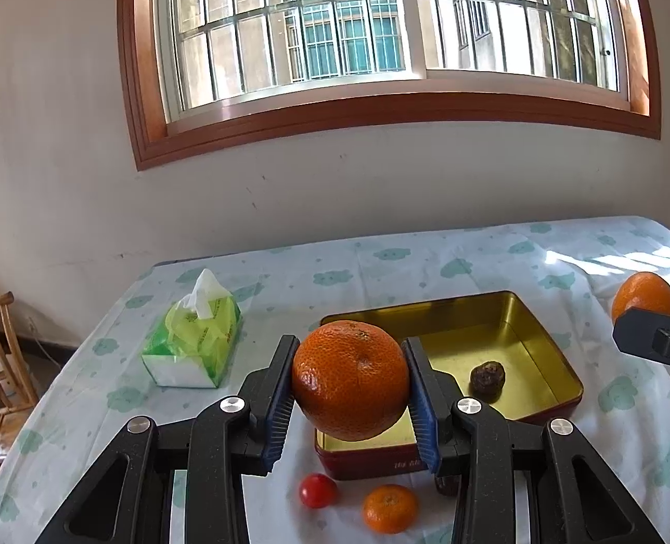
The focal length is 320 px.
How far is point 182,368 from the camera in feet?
1.075

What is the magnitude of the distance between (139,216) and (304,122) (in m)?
0.562

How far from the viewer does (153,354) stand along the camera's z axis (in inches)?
12.82

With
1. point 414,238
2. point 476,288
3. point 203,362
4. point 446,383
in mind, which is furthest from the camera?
point 414,238

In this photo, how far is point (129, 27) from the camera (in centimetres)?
52.3

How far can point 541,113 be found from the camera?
568mm

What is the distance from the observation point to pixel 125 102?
2.074ft

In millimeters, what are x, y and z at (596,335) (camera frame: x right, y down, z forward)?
(329, 85, 300)

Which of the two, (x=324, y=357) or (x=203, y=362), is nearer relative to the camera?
(x=324, y=357)

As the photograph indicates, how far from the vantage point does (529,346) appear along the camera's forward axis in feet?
1.011

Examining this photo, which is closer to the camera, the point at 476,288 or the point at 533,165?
the point at 476,288

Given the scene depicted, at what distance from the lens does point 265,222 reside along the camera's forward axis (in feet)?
2.578

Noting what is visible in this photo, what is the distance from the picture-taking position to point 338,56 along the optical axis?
755mm

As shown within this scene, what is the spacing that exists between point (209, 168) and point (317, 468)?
71.3cm

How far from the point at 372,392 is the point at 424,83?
2.544ft

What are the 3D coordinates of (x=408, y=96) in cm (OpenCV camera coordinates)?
(15.4, -37.6, 59.9)

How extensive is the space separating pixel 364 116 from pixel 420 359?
64.5 centimetres
